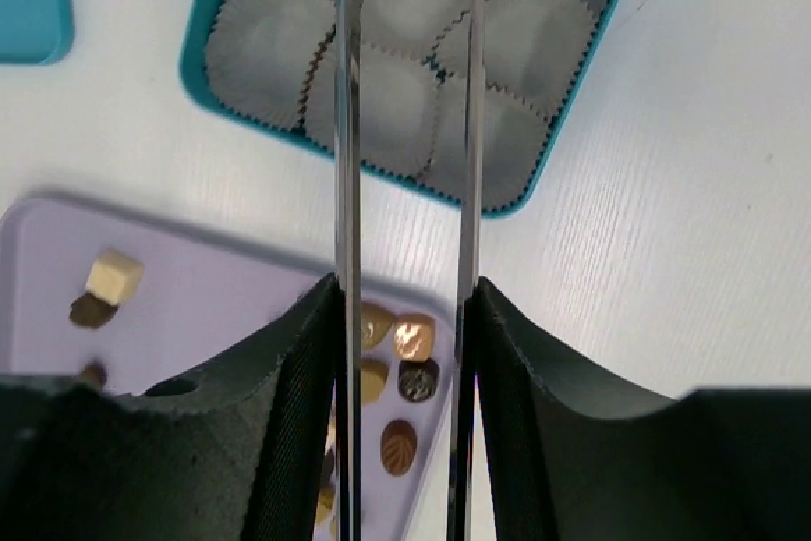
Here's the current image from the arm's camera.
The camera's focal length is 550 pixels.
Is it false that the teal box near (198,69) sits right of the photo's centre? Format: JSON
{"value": "yes"}

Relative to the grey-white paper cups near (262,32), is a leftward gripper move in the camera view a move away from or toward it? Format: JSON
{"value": "toward"}

